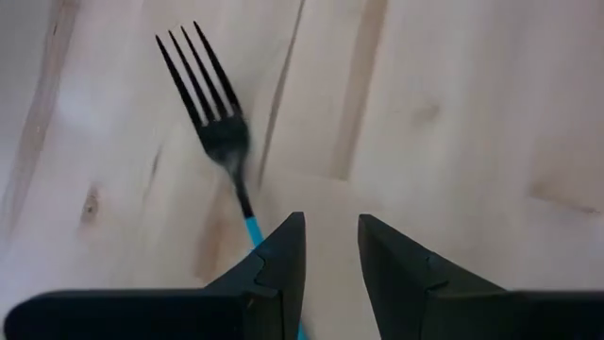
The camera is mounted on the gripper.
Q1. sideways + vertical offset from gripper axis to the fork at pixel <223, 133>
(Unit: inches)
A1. Left 2.1 inches, up 0.8 inches

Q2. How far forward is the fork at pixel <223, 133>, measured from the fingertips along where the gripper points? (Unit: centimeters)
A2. Roughly 5.8 centimeters

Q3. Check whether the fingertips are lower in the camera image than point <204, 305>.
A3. No

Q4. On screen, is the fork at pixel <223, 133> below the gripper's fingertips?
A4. No

